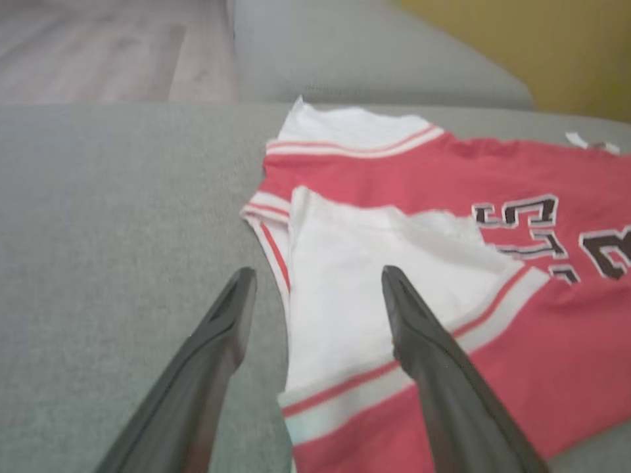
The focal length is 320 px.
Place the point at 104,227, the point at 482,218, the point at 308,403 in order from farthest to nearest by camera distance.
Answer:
1. the point at 482,218
2. the point at 104,227
3. the point at 308,403

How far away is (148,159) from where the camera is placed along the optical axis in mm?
238

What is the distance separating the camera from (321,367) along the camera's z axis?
13.2 cm

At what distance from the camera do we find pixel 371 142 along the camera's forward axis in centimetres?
27.6

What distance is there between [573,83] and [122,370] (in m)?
0.85

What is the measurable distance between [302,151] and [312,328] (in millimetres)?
141

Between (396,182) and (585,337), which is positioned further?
(396,182)

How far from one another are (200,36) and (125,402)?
81.98 inches

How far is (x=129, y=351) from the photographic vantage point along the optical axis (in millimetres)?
136

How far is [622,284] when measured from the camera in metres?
0.18

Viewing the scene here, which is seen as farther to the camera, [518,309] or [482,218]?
[482,218]

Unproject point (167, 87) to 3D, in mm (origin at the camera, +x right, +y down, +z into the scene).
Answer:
(-568, -573, 1241)

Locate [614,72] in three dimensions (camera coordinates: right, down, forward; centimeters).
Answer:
(55.5, -30.6, 57.7)

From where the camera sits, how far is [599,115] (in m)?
0.63

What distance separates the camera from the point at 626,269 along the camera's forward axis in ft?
0.68

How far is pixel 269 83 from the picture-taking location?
56.9cm

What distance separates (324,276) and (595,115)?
76.7 centimetres

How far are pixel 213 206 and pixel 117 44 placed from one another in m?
1.84

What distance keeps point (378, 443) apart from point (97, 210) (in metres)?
0.20

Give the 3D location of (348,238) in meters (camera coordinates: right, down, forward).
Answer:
(0.019, 0.001, 0.185)

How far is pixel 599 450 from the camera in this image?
13.3 cm

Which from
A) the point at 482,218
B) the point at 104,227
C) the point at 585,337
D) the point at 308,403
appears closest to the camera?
the point at 308,403

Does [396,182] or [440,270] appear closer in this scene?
[440,270]
